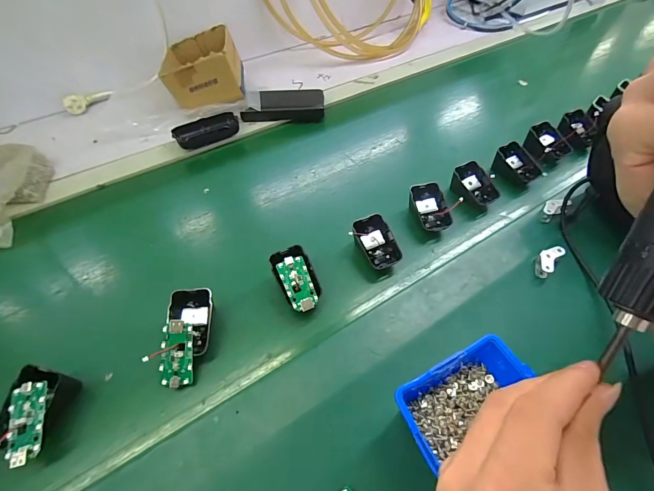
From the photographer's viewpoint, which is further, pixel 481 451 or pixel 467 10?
pixel 467 10

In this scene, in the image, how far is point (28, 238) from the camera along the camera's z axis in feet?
1.472

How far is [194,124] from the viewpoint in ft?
1.853

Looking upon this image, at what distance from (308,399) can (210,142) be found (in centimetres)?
45.9

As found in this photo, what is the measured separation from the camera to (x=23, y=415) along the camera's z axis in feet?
0.926

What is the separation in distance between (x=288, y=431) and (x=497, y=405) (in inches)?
7.97

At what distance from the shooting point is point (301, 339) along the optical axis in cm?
35.6

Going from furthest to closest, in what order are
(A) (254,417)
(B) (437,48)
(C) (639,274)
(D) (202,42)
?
(B) (437,48) > (D) (202,42) > (A) (254,417) > (C) (639,274)

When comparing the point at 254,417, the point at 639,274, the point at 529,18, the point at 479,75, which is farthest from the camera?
the point at 529,18

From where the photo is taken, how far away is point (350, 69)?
29.22 inches

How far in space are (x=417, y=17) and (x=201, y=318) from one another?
908 mm

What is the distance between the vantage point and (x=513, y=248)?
1.382ft

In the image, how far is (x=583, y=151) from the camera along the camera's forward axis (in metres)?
0.531

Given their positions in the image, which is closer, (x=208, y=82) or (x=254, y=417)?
(x=254, y=417)

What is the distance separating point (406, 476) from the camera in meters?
0.284

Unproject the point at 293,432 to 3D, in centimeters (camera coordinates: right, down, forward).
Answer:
(-3.0, 17.1, 29.3)

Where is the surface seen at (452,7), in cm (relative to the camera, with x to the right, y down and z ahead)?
(37.4, -71.0, 95.8)

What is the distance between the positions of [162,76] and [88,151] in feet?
0.607

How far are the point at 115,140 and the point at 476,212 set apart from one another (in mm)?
619

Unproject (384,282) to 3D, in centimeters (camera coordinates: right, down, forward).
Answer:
(7.3, 4.7, 40.4)

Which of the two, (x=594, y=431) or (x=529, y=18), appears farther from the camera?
(x=529, y=18)

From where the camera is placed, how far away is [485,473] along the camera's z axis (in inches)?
5.18

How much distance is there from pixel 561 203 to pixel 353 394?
38.7 centimetres
